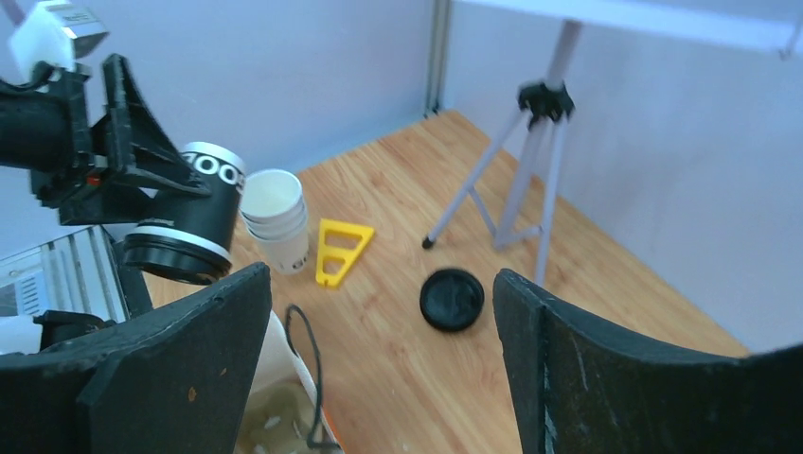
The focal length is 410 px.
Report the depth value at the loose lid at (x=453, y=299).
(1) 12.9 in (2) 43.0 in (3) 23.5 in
3
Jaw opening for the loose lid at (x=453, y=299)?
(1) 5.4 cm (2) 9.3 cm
2
